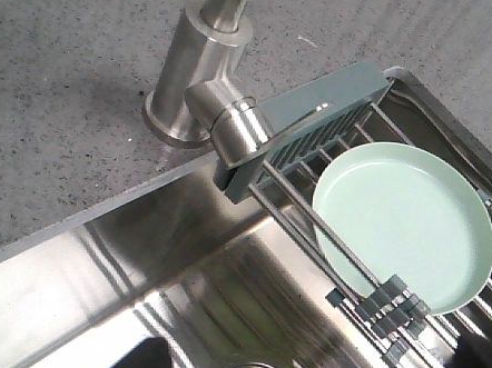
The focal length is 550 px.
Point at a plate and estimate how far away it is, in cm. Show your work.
Position in the image: (406, 225)
Endpoints: (347, 150), (479, 290)
Apparent size = √((479 − 347)² + (290 − 150)²) = 192 px
Actual size ≈ 18.5 cm
Depth = focal length × actual size / apparent size = 550 × 18.5 / 192 = 53.0 cm
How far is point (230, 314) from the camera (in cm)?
57.3
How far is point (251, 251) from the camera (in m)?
0.614
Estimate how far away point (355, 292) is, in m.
0.470
